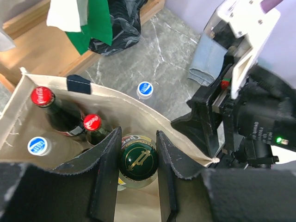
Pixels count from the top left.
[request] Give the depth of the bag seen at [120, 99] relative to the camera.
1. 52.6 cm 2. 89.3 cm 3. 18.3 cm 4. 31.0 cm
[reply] 4. 31.0 cm
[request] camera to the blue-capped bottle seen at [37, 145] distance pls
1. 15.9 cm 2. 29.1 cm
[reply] 2. 29.1 cm
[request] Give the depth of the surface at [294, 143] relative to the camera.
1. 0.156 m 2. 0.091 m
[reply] 1. 0.156 m
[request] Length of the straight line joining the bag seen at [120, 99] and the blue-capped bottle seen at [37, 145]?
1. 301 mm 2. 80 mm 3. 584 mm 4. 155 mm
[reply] 4. 155 mm
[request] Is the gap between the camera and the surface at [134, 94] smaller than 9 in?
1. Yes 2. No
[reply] 2. No
